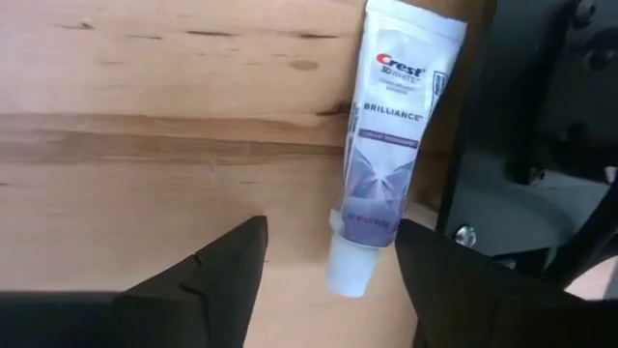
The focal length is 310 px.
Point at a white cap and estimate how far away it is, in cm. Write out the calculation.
Pixel: (352, 260)
Edges: (329, 253), (377, 256)
Span in pixels = √((377 - 329)² + (256 - 253)²) = 48 px
Real span ≈ 1.7 cm
Distance = focal length × real span / span in pixels = 310 × 1.7 / 48 = 11.0 cm
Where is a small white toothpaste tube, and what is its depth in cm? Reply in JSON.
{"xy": [412, 39], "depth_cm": 10.1}
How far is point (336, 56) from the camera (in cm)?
10.4
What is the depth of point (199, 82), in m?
0.092
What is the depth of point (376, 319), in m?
0.142
